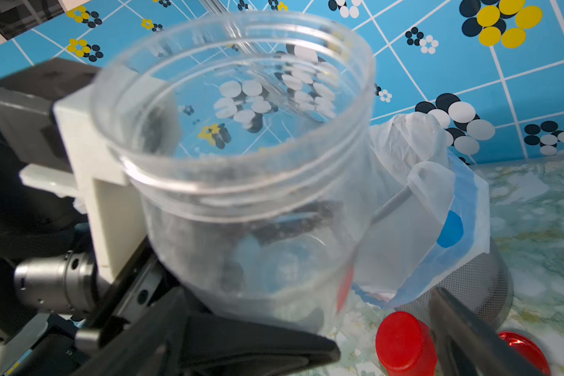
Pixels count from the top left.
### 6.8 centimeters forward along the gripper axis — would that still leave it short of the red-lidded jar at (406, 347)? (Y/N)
Y

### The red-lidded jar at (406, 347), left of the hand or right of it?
Right

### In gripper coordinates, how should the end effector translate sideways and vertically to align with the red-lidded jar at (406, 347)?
Right 12.1 centimeters, then down 22.5 centimeters

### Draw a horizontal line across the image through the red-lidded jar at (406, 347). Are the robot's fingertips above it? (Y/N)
Y

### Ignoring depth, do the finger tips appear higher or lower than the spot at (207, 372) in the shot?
Higher

